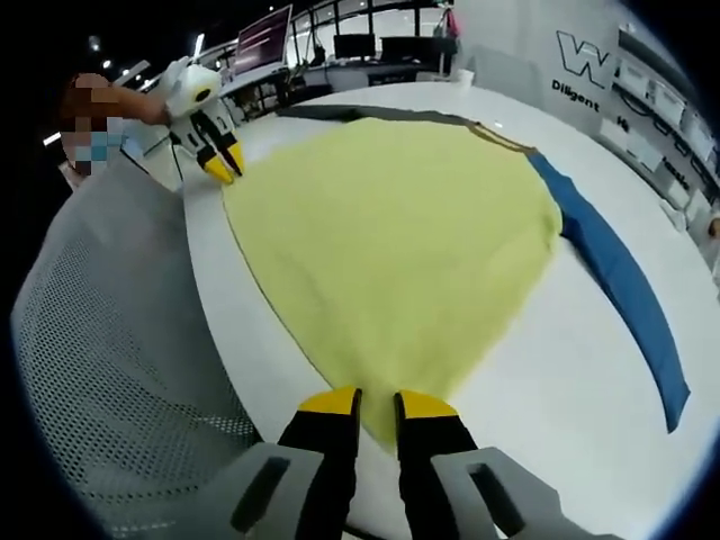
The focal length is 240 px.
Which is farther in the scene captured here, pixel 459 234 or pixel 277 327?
pixel 459 234

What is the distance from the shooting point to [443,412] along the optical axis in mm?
81

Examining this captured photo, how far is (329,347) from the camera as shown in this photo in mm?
136

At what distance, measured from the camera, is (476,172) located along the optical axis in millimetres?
239

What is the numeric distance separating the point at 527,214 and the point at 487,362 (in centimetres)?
16.2

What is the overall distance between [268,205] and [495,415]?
0.261m

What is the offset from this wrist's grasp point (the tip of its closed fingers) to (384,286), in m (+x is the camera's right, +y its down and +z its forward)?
(-0.004, -0.052, 0.030)

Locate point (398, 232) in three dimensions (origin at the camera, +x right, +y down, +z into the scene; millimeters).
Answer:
(20, -38, 186)

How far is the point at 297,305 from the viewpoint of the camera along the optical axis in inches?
6.02

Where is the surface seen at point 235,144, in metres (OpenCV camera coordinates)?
(-0.191, -0.190, 0.250)

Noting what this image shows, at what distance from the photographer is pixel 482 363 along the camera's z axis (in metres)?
0.125

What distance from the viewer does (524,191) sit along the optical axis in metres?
0.220

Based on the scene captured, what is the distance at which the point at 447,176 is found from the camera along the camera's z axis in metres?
0.234

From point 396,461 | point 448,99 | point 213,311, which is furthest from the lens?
point 448,99

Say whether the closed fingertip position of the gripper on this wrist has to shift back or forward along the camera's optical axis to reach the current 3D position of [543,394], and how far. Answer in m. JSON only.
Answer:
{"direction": "back", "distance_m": 0.019}

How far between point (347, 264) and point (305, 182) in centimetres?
13.0

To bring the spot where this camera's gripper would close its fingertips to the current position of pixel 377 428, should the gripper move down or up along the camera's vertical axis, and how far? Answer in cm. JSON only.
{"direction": "down", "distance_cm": 2.2}

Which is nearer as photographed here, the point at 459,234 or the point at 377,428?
the point at 377,428

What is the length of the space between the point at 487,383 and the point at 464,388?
16 mm

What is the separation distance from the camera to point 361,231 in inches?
7.41

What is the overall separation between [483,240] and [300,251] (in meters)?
0.147

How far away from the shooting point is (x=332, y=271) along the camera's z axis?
167mm

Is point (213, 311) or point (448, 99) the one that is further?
point (448, 99)

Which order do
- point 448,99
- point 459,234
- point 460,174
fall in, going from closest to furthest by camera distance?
point 459,234 → point 460,174 → point 448,99

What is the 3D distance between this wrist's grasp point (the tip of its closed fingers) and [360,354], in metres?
0.023

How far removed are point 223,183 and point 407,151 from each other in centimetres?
25.5

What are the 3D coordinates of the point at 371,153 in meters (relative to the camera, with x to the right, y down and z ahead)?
(-0.002, -0.160, 0.268)
